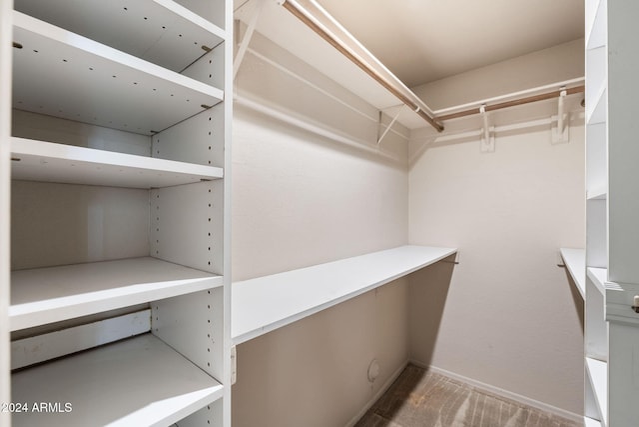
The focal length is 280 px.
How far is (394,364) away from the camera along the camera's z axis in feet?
7.12

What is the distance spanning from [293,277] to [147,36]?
36.4 inches

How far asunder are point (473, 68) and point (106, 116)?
235cm

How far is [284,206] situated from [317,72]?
2.40ft

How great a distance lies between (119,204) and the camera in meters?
0.79

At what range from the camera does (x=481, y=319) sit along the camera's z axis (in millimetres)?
2074

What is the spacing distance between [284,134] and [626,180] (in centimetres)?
110

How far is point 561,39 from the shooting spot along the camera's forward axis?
5.69 feet

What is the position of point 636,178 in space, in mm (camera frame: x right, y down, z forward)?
(695, -77, 603)

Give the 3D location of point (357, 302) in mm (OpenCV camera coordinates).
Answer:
(244, 563, 1743)

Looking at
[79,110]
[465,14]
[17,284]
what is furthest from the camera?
[465,14]

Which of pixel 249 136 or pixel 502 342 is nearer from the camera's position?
pixel 249 136

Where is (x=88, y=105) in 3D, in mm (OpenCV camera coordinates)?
(-533, -249, 634)

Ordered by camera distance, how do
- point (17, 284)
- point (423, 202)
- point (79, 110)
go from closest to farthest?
point (17, 284) < point (79, 110) < point (423, 202)

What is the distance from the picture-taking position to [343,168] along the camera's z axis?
63.6 inches

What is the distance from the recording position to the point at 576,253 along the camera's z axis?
5.28ft

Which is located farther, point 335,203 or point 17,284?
point 335,203

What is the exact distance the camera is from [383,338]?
2.02 m

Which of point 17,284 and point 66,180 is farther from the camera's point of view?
point 66,180

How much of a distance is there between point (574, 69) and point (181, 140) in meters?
2.37

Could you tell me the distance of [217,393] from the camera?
0.59 meters

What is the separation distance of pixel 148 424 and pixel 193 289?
0.23m

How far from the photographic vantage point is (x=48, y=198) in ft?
2.21
